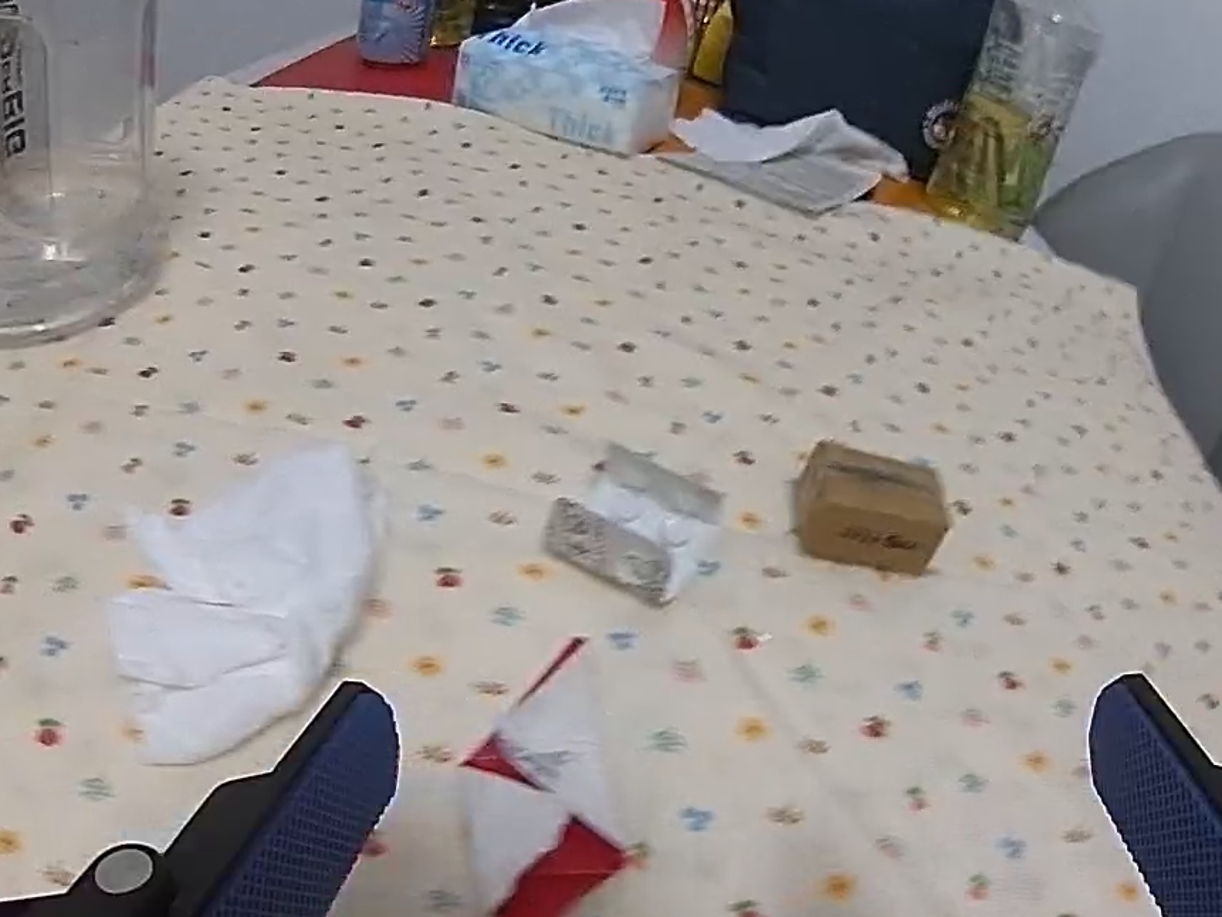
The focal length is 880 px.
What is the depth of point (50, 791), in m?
0.15
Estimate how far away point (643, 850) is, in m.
0.19
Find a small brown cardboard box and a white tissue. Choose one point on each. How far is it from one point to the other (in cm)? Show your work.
Small brown cardboard box: pixel (862, 511), depth ≈ 28.0 cm
White tissue: pixel (261, 575), depth ≈ 20.2 cm
Difference in the image plane ≈ 16.5 cm
Depth difference = 28.0 - 20.2 = 7.8 cm
Distance = √(difference in the image plane² + depth difference²) = √(16.5² + 7.8²) = 18.3 cm
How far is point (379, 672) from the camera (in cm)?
20.9
